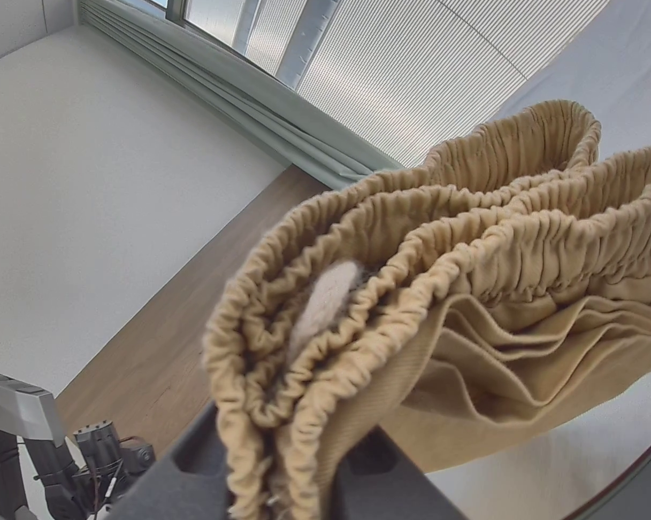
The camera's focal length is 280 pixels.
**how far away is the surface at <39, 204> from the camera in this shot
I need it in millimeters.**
The depth is 748 mm.

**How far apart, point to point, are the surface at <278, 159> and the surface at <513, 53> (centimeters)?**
Around 111 cm, point to point.

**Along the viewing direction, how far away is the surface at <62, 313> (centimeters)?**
Around 69 cm.

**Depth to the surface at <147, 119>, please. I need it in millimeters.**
About 1122 mm from the camera.

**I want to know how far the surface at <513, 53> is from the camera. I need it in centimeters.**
71 cm.

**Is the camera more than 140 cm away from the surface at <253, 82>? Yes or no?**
no

